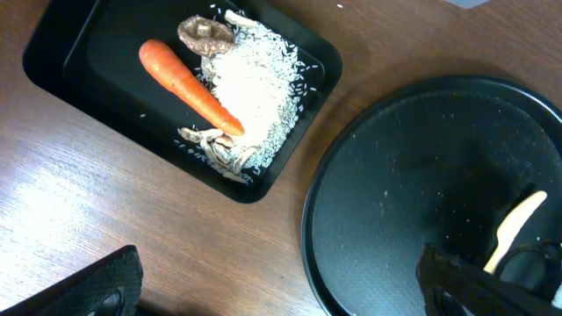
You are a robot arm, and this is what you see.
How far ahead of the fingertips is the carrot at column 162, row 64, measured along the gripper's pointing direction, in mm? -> Approximately 226 millimeters.
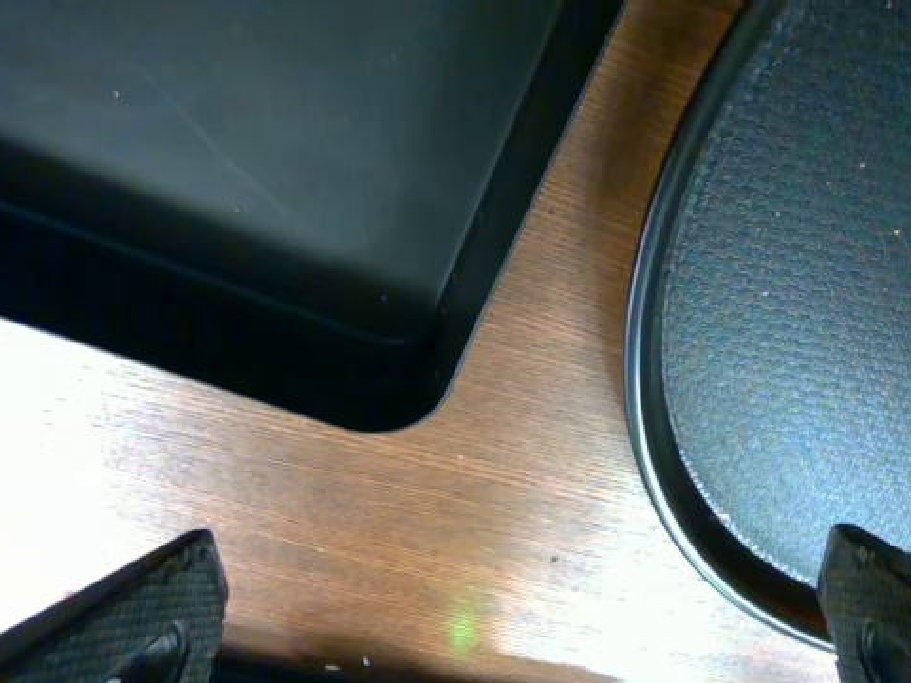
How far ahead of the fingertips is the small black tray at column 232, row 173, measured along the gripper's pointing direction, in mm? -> Approximately 119 millimeters.
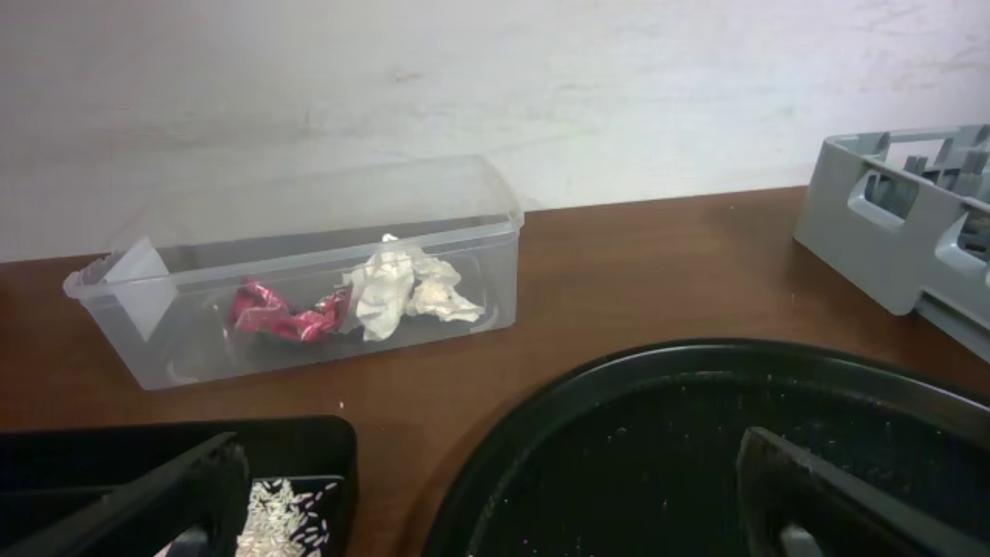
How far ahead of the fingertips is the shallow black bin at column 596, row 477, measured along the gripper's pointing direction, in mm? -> Approximately 137 millimeters.
